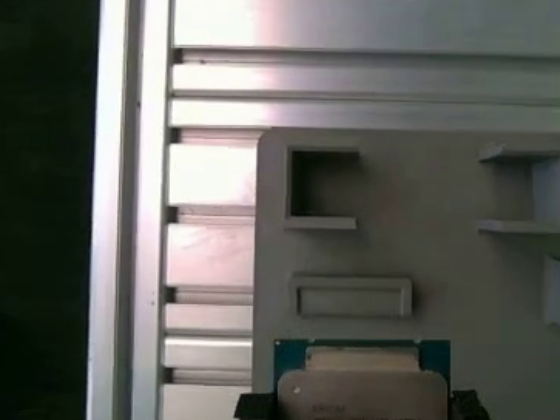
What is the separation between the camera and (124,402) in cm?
31.9

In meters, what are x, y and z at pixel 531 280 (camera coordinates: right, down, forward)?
(0.123, 0.034, 0.292)

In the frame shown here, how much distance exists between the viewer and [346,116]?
0.305 metres

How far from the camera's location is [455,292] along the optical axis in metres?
0.295

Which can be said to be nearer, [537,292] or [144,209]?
[537,292]

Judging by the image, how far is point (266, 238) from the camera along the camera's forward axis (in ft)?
0.989

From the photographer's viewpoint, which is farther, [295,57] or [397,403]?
[295,57]

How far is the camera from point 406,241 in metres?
0.296

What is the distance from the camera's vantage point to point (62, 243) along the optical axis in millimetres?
1186

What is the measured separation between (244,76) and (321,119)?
0.147 ft

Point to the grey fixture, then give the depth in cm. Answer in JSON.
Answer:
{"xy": [482, 295], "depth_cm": 29.4}

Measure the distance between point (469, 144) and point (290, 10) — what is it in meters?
0.112

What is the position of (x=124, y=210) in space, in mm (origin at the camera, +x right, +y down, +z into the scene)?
(-78, 0, 314)

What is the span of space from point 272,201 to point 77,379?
3.308 ft

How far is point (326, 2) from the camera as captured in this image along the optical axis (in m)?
0.304

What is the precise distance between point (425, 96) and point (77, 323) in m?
1.024

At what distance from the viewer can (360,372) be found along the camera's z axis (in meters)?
0.153

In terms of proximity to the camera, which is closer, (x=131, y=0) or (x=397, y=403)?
(x=397, y=403)
